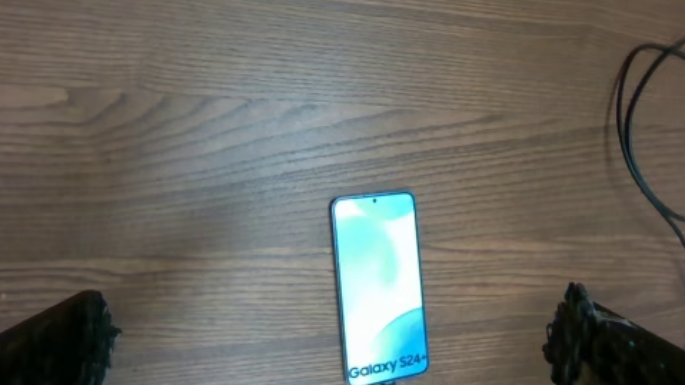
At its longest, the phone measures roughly 0.157 m.
